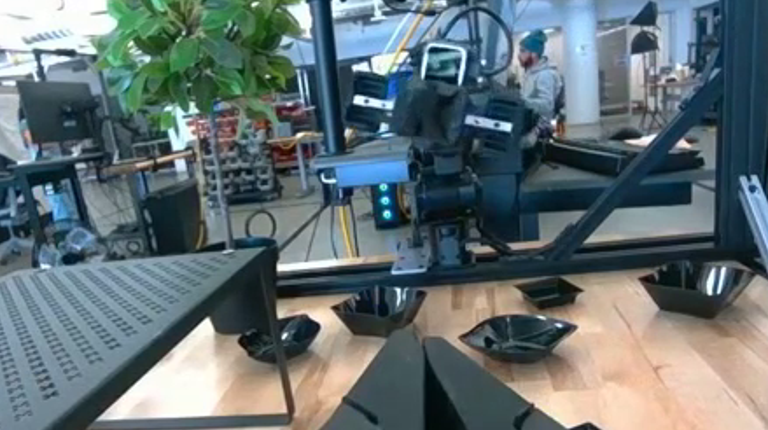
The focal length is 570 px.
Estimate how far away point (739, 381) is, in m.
0.528
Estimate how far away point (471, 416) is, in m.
0.074
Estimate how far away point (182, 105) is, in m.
0.634
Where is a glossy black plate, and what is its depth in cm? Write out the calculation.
Pixel: (516, 339)
Edge pixels: (460, 339), (562, 339)
Size in the image = 562 - 460 = 102 px
True size ≈ 11.3 cm
Distance = focal length × true size / size in the image = 570 × 11.3 / 102 = 63.1 cm
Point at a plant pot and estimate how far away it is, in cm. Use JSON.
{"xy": [240, 315], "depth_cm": 73.1}
